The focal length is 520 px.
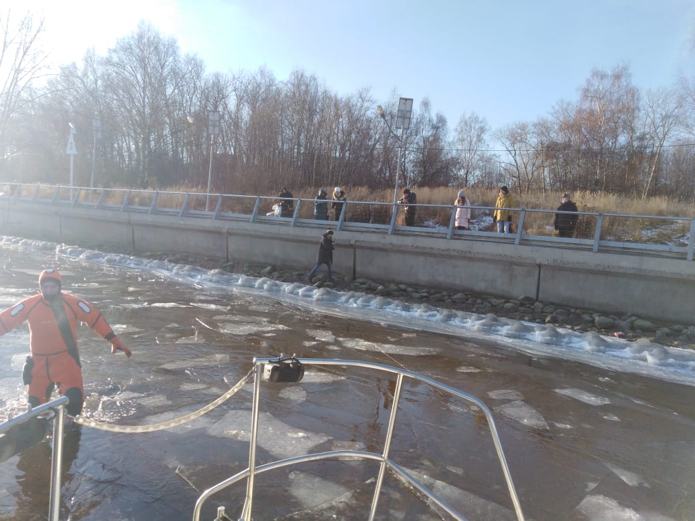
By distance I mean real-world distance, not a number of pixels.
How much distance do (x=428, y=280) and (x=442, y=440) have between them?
28.1 feet

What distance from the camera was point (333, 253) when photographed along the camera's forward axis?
15.2 m

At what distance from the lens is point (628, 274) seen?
429 inches

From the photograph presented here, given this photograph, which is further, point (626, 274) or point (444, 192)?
point (444, 192)

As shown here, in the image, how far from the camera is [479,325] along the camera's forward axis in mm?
10445

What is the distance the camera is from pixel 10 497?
3.81 m

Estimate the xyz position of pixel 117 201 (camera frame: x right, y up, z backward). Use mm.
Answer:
(-10777, 2769, -24125)

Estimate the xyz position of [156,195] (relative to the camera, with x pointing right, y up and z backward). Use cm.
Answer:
(-795, 270, -2139)

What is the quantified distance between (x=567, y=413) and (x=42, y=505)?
546cm

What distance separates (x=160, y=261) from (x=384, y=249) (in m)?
8.25

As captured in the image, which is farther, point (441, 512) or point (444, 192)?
point (444, 192)

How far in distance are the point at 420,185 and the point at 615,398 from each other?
3455 centimetres

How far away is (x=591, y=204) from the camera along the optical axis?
18.9 m

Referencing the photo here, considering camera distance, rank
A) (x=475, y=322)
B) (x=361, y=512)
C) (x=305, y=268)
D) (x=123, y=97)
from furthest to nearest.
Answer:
(x=123, y=97) → (x=305, y=268) → (x=475, y=322) → (x=361, y=512)

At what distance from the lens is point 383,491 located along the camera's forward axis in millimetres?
4113

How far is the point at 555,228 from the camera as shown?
13.1 meters

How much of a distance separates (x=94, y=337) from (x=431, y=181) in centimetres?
3740

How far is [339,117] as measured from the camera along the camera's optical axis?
34.5 meters

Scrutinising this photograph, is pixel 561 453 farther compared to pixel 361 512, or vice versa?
pixel 561 453

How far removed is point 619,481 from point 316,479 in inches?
107

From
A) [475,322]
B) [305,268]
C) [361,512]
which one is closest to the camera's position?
[361,512]

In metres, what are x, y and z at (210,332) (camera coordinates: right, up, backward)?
(-2.39, -1.26, -9.03)

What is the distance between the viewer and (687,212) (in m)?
17.2
